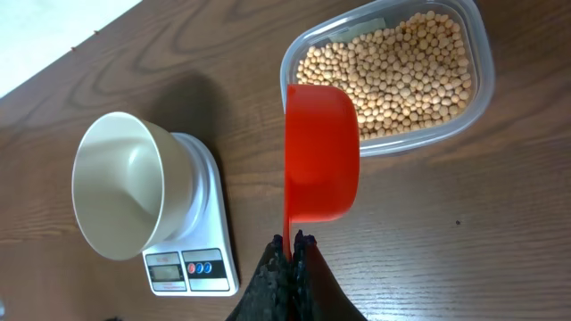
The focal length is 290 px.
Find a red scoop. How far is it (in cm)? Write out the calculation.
Position in the image: (322, 129)
Edge pixels: (285, 171), (358, 172)
Span in the image = √((358 - 285)² + (172 - 171)²) = 73 px
Real span ≈ 2.6 cm
Distance from the camera = focal length · real span / span in the image = 290 · 2.6 / 73 = 10.3 cm
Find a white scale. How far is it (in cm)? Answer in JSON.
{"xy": [189, 262], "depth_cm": 38.0}
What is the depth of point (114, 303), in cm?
47.9
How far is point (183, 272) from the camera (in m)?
0.39
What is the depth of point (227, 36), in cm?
38.6
